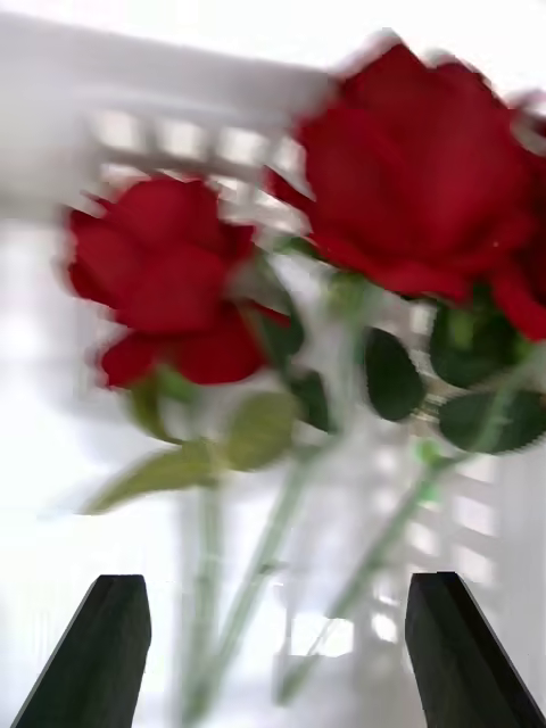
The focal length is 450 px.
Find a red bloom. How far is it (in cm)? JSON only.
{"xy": [167, 264], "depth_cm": 18.9}
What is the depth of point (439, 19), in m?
0.291
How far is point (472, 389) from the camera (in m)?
0.218
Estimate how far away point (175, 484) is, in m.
0.234
